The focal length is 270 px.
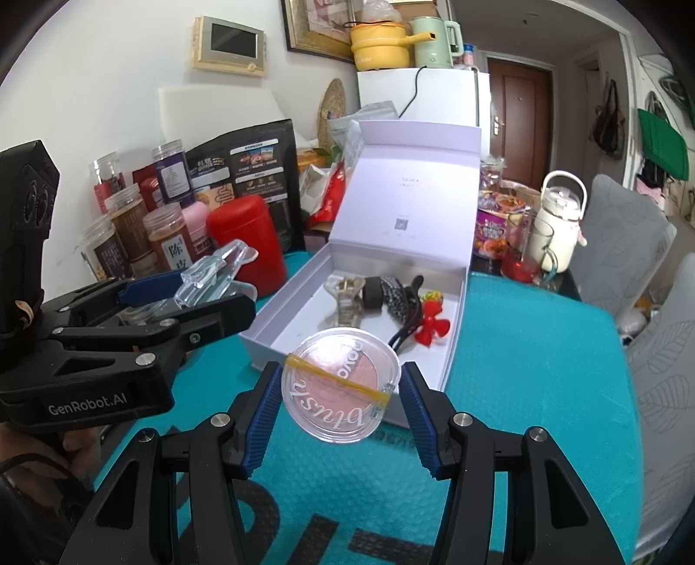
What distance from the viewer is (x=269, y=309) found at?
0.324 metres

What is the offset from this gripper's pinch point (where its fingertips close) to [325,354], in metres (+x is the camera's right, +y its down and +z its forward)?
(-0.009, -0.011, -0.011)

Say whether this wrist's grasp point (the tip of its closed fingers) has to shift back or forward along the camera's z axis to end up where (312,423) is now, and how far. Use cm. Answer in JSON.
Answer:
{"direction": "back", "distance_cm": 3.0}

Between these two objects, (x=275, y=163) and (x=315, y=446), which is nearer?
(x=315, y=446)

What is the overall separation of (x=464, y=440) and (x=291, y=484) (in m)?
0.205

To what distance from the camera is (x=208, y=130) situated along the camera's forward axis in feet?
1.457

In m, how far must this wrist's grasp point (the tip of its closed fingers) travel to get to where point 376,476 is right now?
0.148

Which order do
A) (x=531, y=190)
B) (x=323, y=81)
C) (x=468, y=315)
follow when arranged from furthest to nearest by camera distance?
(x=323, y=81) → (x=531, y=190) → (x=468, y=315)

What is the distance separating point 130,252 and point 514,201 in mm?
678

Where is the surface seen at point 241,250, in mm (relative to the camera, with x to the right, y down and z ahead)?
(-63, -29, 157)

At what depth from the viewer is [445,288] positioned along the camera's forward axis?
1.235 ft

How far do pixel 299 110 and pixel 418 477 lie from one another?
90.5cm

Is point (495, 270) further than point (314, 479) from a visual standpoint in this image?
Yes

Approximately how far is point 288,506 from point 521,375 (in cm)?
28.6

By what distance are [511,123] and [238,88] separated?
3644 mm

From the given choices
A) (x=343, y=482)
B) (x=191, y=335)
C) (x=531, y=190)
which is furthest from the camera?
(x=531, y=190)

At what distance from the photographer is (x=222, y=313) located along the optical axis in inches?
4.43

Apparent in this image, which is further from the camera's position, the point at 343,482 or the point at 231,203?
the point at 231,203

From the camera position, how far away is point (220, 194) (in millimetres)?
417

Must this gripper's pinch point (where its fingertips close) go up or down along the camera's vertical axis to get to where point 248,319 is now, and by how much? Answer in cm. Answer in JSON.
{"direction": "up", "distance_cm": 2.5}

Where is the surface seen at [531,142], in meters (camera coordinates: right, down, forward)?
(2.519, -2.046, 2.456)

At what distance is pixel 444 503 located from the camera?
0.168 m

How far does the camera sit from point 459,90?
67.1 cm

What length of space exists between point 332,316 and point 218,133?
18.84 inches

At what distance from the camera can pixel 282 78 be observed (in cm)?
57.8

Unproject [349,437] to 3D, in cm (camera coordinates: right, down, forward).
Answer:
(0.3, 5.6, 9.7)

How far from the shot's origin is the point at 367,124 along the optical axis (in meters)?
0.418
